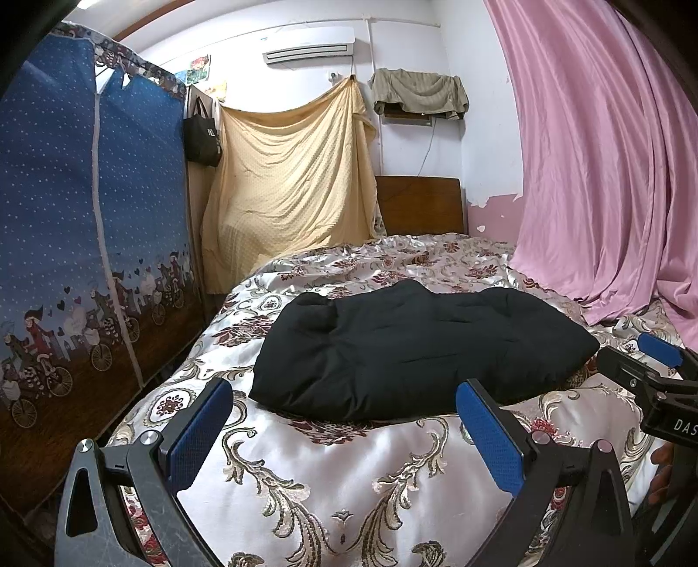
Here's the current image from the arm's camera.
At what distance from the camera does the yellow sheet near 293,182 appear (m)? 1.6 meters
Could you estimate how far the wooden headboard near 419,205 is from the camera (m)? 1.9 meters
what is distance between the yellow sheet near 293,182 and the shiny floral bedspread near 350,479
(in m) 1.7 meters
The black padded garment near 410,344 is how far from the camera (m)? 0.3 meters
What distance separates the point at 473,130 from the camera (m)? 1.6 meters
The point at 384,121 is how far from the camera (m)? 1.8 meters
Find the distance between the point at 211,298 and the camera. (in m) 1.6 meters
